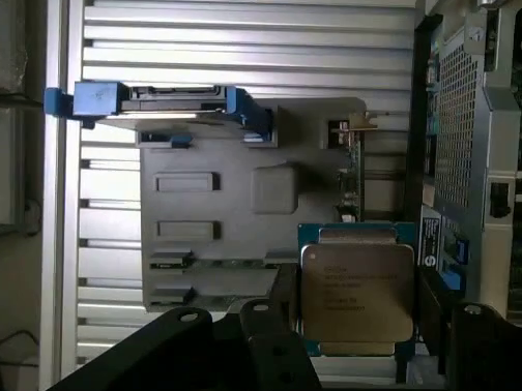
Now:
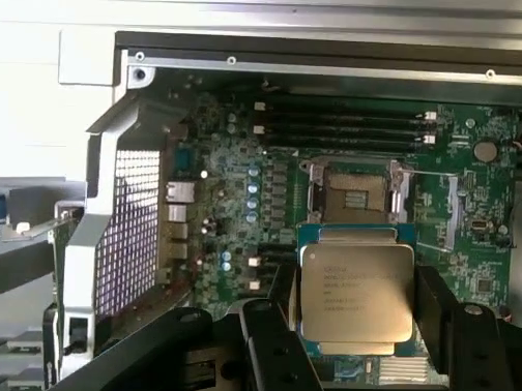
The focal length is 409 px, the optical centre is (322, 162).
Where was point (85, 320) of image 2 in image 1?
[506, 183]
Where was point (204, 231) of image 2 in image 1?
hidden
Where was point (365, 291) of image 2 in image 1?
moved
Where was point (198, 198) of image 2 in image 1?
hidden
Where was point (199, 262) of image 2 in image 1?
hidden
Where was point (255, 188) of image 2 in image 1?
hidden
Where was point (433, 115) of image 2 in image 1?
out of view
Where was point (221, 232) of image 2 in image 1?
hidden
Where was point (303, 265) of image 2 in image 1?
on the gripper
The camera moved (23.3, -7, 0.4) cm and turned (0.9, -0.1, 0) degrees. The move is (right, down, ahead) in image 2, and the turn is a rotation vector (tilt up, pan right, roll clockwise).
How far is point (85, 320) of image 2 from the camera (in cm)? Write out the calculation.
Same point in image 1: (506, 183)
Lens distortion: small
Without the rotation = (506, 183) rotated by (-0.9, 0.1, 0) degrees = (507, 189)
Disparity in x = 507 - 85 = 422 px
Pixels from centre = 507 - 322 = 185 px
Depth = (focal length * move right - pixels from centre * move ahead) / disparity = (409 * 23.3 - 185 * 0.4) / 422 = (9529.7 - 74) / 422 = 9455.7 / 422 = 22.4 cm
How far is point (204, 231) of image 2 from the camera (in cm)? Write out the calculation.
Same point in image 1: hidden, so can't triangulate
Estimated depth: about 35.9 cm
